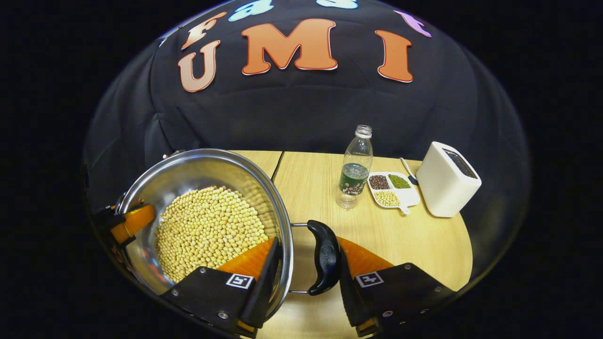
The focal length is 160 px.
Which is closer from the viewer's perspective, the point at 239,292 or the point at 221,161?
the point at 239,292

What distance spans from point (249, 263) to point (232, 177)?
14.2 cm

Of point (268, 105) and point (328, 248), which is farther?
point (268, 105)

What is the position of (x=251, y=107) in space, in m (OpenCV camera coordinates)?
(-0.168, -0.319, 0.484)

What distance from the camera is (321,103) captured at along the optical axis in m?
0.449

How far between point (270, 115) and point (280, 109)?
0.045m

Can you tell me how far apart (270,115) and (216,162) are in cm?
39.6

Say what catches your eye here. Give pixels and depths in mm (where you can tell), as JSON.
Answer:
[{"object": "pot", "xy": [203, 207]}, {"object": "black loop handle", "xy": [322, 256], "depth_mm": 108}, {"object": "wooden table", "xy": [377, 235]}]

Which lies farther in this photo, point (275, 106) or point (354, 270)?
point (275, 106)

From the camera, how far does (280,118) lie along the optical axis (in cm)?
50.6

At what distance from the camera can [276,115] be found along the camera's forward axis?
497mm

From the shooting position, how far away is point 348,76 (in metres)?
0.370

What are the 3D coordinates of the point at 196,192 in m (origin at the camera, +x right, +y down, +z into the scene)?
(-0.162, 0.014, 0.209)

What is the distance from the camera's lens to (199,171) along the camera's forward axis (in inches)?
7.94

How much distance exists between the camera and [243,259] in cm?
9.6

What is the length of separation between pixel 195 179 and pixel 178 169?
0.035m

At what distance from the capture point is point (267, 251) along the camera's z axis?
11.0 cm

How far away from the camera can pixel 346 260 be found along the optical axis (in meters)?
0.092
